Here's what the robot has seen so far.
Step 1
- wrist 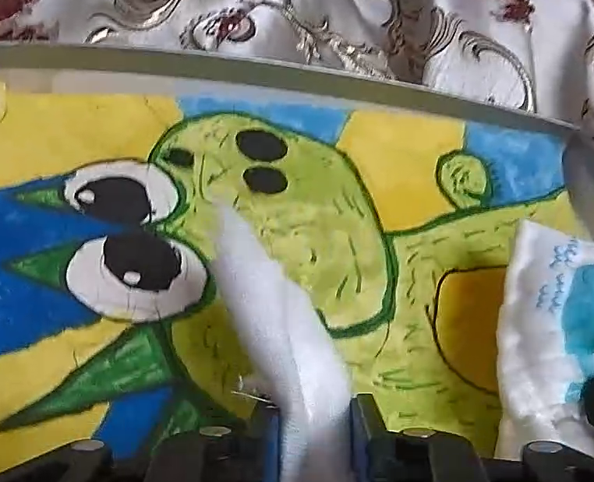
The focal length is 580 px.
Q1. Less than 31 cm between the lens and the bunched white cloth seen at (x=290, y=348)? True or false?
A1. True

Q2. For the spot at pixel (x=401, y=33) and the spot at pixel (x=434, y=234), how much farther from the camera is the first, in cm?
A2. 11.7 cm

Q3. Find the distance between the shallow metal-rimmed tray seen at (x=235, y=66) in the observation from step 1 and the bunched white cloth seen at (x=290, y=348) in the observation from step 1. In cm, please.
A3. 18.1 cm

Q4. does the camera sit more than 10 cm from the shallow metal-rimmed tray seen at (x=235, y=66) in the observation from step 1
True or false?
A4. True

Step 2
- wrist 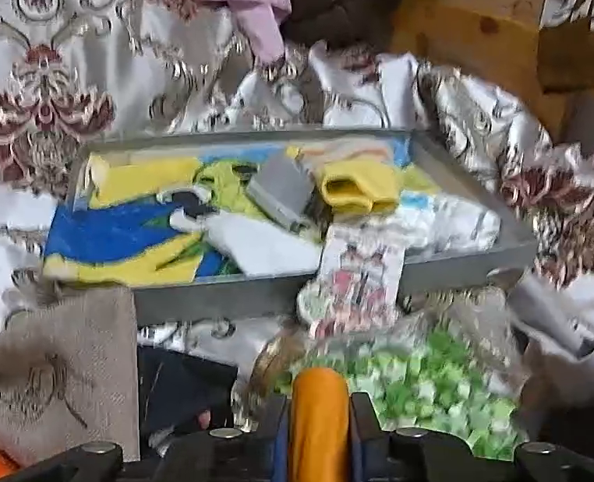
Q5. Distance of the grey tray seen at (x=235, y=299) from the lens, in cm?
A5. 36.7 cm

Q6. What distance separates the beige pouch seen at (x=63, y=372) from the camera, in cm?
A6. 20.5 cm

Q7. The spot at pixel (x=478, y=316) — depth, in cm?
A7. 39.4 cm

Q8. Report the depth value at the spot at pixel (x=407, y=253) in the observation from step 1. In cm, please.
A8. 25.3 cm

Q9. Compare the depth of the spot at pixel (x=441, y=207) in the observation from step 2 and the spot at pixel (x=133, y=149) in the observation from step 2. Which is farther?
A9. The spot at pixel (x=133, y=149) in the observation from step 2

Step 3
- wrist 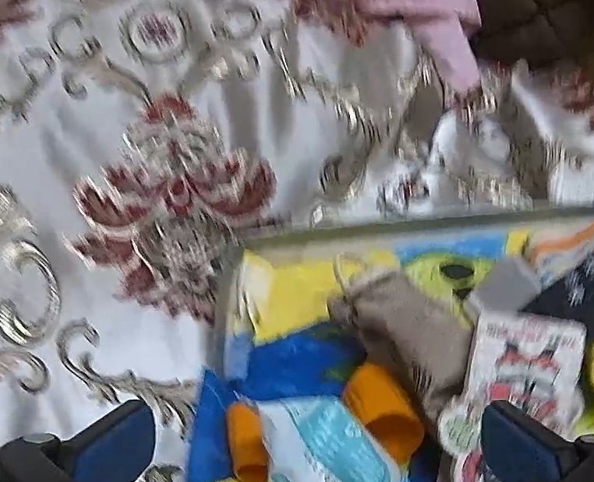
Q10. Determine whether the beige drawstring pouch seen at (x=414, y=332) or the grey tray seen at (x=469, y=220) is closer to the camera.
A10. The beige drawstring pouch

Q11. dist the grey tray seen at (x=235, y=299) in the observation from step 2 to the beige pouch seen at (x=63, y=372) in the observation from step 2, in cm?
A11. 17.0 cm

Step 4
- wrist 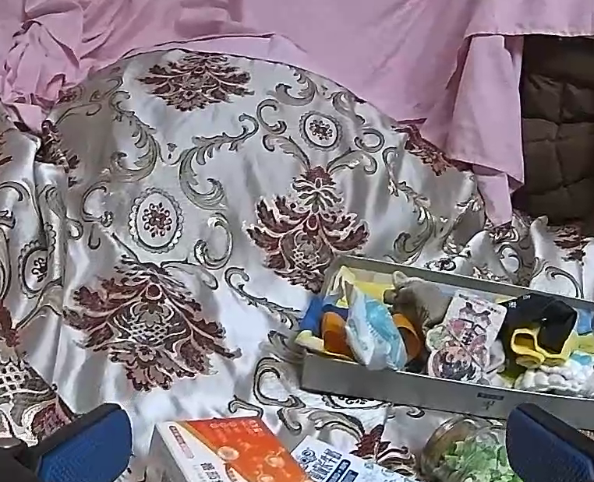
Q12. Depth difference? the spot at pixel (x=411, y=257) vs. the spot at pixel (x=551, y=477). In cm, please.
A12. 66.2 cm

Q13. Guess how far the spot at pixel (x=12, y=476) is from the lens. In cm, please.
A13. 8.1 cm

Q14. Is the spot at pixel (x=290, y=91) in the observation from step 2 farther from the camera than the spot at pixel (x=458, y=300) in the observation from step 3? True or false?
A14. True

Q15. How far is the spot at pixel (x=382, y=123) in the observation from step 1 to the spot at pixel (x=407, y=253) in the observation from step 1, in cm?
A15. 8.0 cm

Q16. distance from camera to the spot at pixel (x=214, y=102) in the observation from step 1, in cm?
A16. 28.3 cm

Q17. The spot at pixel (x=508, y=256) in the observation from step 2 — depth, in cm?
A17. 41.2 cm

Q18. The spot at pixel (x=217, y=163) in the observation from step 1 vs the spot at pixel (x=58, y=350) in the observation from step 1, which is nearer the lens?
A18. The spot at pixel (x=58, y=350) in the observation from step 1

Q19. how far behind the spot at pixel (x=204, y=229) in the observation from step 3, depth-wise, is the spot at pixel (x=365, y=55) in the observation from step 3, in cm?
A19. 7.4 cm

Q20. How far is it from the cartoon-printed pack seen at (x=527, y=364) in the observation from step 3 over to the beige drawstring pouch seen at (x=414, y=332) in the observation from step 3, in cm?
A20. 5.5 cm

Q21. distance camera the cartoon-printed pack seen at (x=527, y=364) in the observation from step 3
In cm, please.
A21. 23.5 cm

